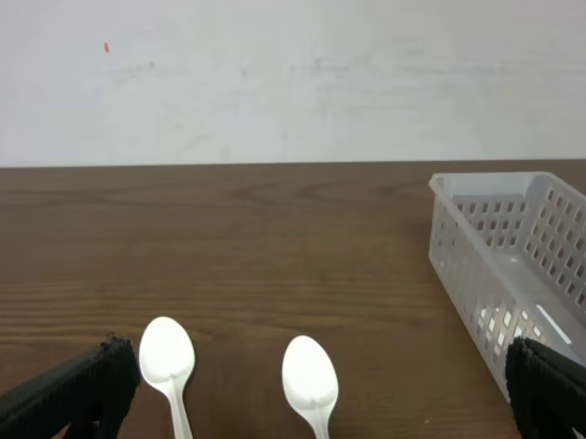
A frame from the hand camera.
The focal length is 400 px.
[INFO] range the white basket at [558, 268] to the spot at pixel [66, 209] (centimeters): 55.2
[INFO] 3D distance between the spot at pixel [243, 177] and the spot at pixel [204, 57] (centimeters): 16.8
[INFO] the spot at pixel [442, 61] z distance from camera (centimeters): 54.6
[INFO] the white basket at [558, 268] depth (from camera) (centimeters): 35.7
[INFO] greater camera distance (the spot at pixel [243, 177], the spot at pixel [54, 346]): spot at pixel [243, 177]
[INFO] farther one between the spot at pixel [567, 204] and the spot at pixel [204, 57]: spot at pixel [204, 57]
